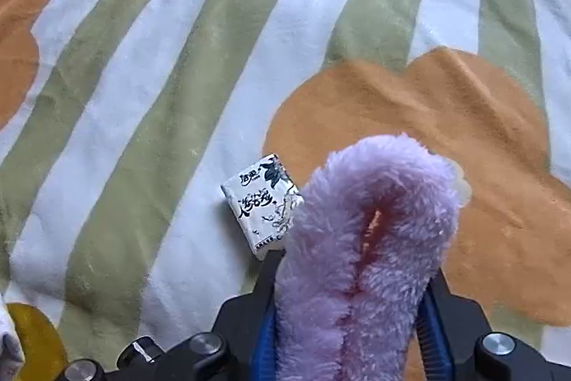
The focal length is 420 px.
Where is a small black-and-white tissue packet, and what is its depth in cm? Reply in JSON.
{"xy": [262, 205], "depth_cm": 28.4}
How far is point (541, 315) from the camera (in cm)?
25.4
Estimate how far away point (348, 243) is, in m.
0.092
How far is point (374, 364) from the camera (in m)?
0.090
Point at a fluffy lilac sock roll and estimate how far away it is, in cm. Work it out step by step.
Pixel: (365, 294)
Endpoints: (280, 264), (418, 307)
Apparent size = √((418 − 280)² + (307 − 264)²) = 145 px
Actual size ≈ 3.3 cm
Distance = focal length × actual size ÷ apparent size = 420 × 3.3 ÷ 145 = 9.6 cm
